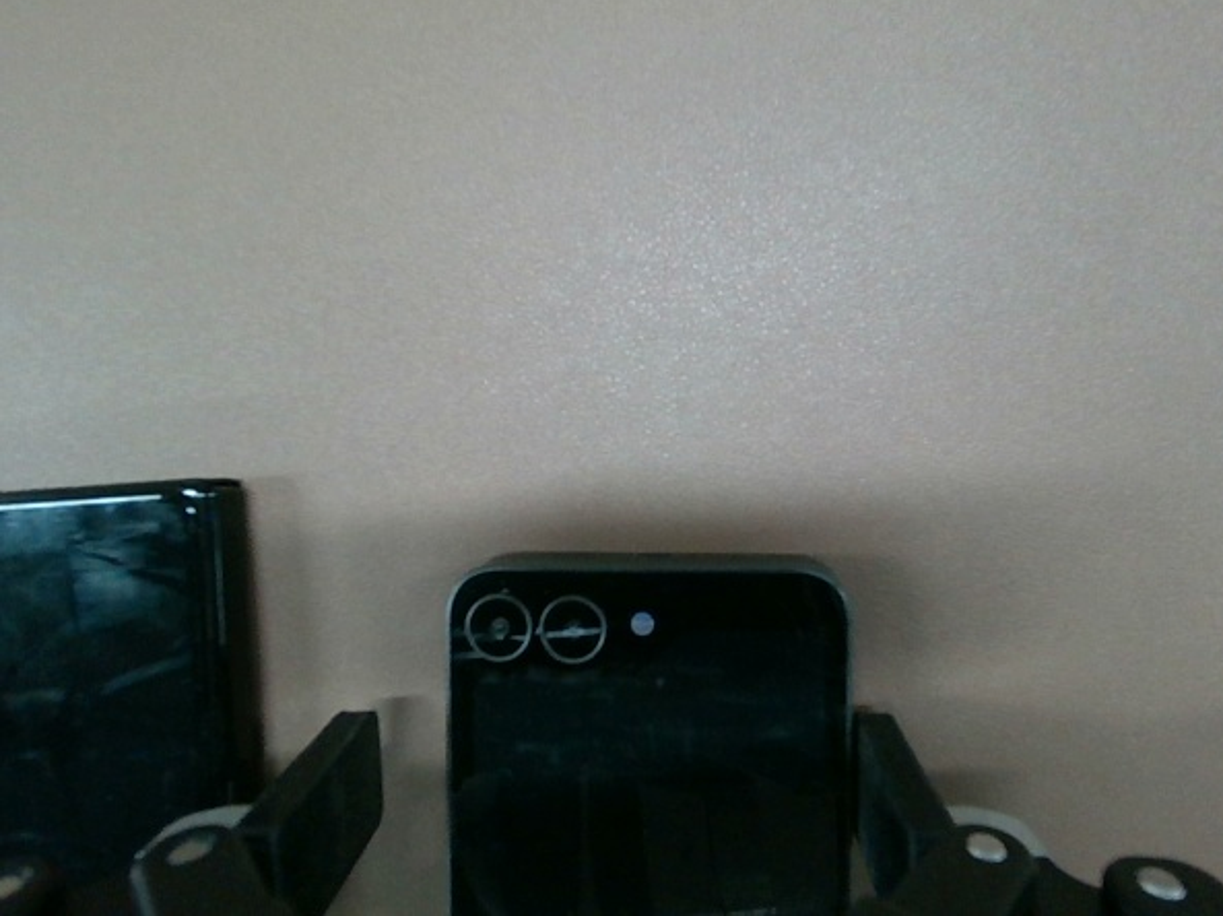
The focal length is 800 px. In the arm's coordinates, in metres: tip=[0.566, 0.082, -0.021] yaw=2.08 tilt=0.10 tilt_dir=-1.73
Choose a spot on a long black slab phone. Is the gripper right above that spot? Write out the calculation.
Long black slab phone: at (114, 681)
Spot straight below the gripper: (616, 732)
Offset right in the image: about -0.092 m
Offset up in the image: about 0.016 m
Image right, in the arm's axes = (cos(yaw), sin(yaw)) = (cos(2.08), sin(2.08)) = (-0.487, 0.873)
Image up, in the arm's axes = (-sin(yaw), cos(yaw)) = (-0.873, -0.487)
Move = offset right * image right + offset up * image up = -0.092 * (-0.487, 0.873) + 0.016 * (-0.873, -0.487) = (0.031, -0.088) m
Goal = tip + move = (0.566, 0.082) + (0.031, -0.088) = (0.597, -0.006) m
Distance to move = sqrt(0.031^2 + (-0.088)^2) = 0.093 m
Lined up (within 0.02 m)? 0.093 >= 0.02, so no
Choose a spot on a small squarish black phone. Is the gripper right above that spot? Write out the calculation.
Small squarish black phone: at (650, 723)
Spot straight below the gripper: (616, 732)
Offset right in the image: about 0.010 m
Offset up in the image: about 0.014 m
Image right, in the arm's axes = (cos(yaw), sin(yaw)) = (cos(2.08), sin(2.08)) = (-0.487, 0.873)
Image up, in the arm's axes = (-sin(yaw), cos(yaw)) = (-0.873, -0.487)
Move = offset right * image right + offset up * image up = 0.010 * (-0.487, 0.873) + 0.014 * (-0.873, -0.487) = (-0.017, 0.002) m
Goal = tip + move = (0.566, 0.082) + (-0.017, 0.002) = (0.549, 0.084) m
Distance to move = sqrt((-0.017)^2 + 0.002^2) = 0.017 m
Lined up (within 0.02 m)? 0.017 < 0.02, so yes
